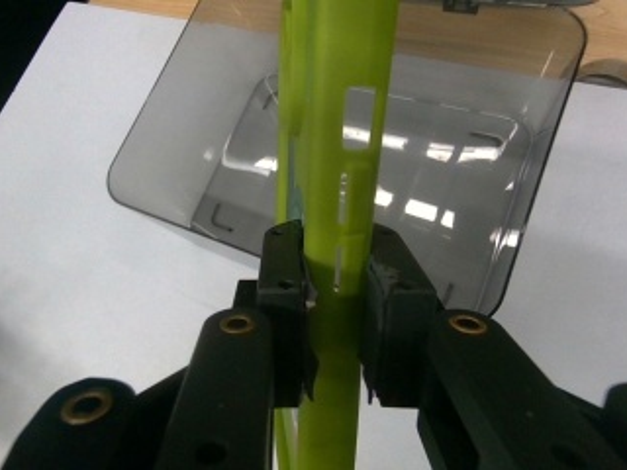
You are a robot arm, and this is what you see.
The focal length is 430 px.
> What's the camera depth reading for point <183, 343>, in cm?
31.5 centimetres
> How far does the camera sit from point <608, 32>, in cm?
32.9 centimetres
> please estimate depth for the bin at pixel <498, 196>
In cm, please.
29.2 centimetres
> How far from the camera would you say the green package at pixel <339, 177> is, in cm?
8.1 centimetres
> From the camera's point of view, is point <488, 363> or point <459, 77> farther away?
point <459, 77>
> Now determine: point <557, 351> or point <359, 104>, which is farther from the camera?
point <557, 351>
> Camera distance of point <569, 257>, in cm?
27.1 centimetres
> Please estimate how far the bin at pixel <498, 196> lies from the green package at pixel <339, 177>. In cm, please.
24.2 centimetres
